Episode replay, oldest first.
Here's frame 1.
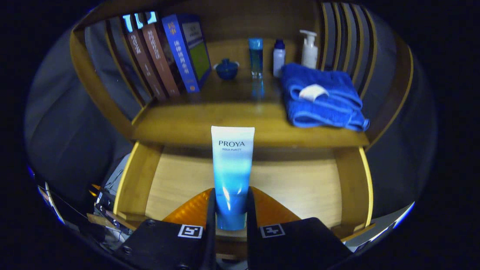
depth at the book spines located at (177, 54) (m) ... 0.253
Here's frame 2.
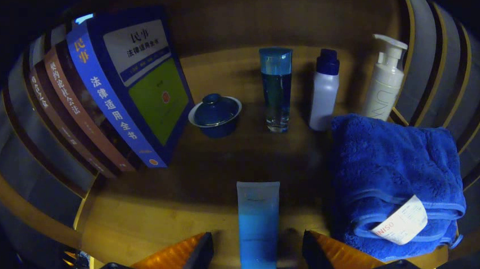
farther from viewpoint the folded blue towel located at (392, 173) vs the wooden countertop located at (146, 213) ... wooden countertop
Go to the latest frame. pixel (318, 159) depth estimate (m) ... 0.212
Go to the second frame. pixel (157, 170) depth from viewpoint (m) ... 0.241
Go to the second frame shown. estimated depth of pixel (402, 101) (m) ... 0.230
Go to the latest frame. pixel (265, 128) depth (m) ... 0.272
